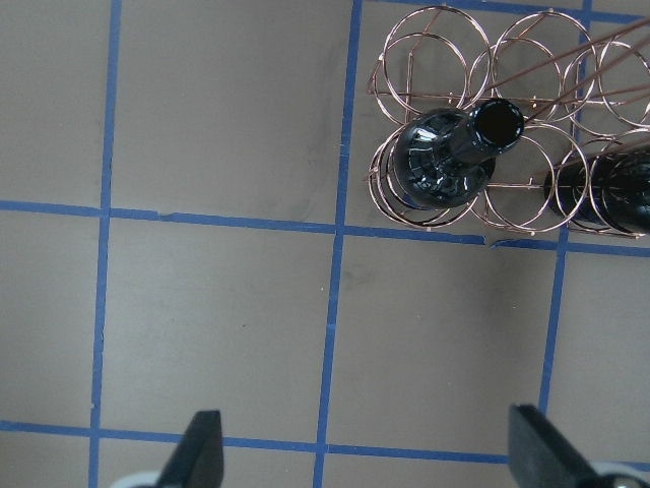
Pixel (1, 200) has a depth from the camera of 48.5 centimeters.
Going straight from pixel (1, 200) to pixel (312, 456) covers 42.6 centimeters.
The z-distance from the camera to pixel (581, 52) is 48.3 centimeters.
